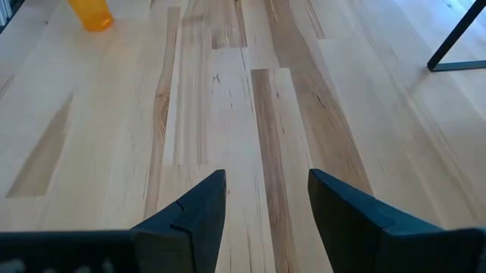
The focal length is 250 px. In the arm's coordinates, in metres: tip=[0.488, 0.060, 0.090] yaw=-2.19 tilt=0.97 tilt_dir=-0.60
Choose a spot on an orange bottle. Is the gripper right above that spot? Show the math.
Orange bottle: at (93, 20)
Spot straight below the gripper: (264, 231)
Error right in the picture ≈ -0.204 m
Error up in the picture ≈ 0.244 m
Picture right, in the arm's axes = (cos(yaw), sin(yaw)) = (cos(-2.19), sin(-2.19)) = (-0.580, -0.814)
Picture up, in the arm's axes = (-sin(yaw), cos(yaw)) = (0.814, -0.580)
Move = error right * picture right + error up * picture up = -0.204 * (-0.580, -0.814) + 0.244 * (0.814, -0.580) = (0.317, 0.025) m
Goal = tip + move = (0.488, 0.060) + (0.317, 0.025) = (0.805, 0.085) m
Distance to move = sqrt(0.317^2 + 0.025^2) = 0.318 m
Lined up (within 0.02 m)? 0.318 >= 0.02, so no
